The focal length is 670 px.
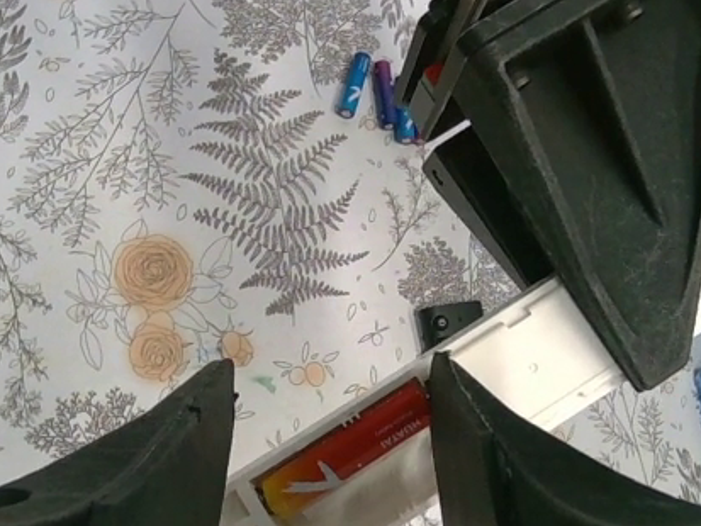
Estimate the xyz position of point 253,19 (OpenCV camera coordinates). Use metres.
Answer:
(-0.057, -0.144, 0.398)

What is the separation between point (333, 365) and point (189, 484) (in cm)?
25.7

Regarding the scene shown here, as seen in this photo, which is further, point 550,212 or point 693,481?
point 693,481

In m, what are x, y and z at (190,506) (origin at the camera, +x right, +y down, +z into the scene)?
(-0.025, 0.038, 0.103)

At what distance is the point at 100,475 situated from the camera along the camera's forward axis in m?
0.08

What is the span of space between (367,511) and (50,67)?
0.986ft

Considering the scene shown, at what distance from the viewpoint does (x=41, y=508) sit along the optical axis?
6.7 cm

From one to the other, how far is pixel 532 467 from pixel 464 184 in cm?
10.8

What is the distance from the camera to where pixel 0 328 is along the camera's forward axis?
0.992 feet

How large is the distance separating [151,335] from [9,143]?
0.12 m

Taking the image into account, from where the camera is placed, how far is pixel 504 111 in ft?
0.44

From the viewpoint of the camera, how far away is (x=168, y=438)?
96 millimetres

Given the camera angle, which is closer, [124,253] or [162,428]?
[162,428]

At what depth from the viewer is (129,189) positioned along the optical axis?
0.34m

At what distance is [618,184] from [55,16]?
32.0 cm

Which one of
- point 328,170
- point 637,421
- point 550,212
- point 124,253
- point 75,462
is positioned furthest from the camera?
point 637,421

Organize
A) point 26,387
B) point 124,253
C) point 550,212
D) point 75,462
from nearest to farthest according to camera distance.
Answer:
point 75,462 → point 550,212 → point 26,387 → point 124,253

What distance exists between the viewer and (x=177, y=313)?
0.33m

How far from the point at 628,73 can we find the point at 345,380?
24.2 centimetres

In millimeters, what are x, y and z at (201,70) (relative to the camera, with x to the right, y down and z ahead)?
(-84, -108, 376)

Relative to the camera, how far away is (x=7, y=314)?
305 millimetres

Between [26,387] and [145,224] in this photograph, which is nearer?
[26,387]

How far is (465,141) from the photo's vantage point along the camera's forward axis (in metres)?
0.18
